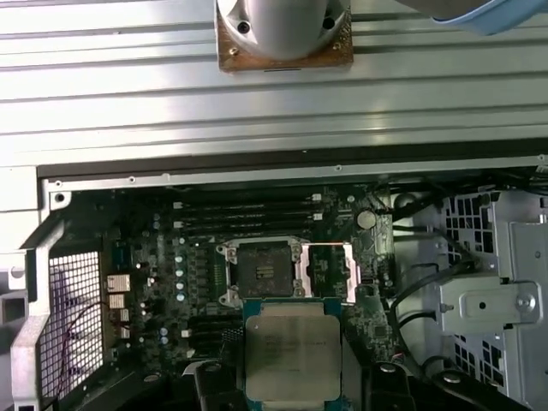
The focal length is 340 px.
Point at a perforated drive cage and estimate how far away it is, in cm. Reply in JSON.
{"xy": [71, 348], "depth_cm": 27.7}
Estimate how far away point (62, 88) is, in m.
0.403
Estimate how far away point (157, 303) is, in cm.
36.9
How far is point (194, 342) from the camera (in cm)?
36.1
